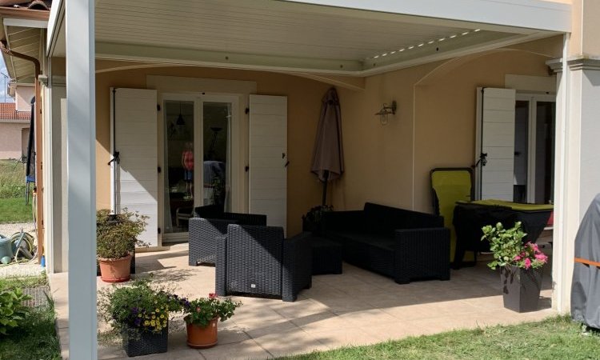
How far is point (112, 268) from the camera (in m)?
6.281
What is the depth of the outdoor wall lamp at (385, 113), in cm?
771.7
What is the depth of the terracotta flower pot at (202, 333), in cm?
422.7
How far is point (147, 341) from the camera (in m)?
4.090
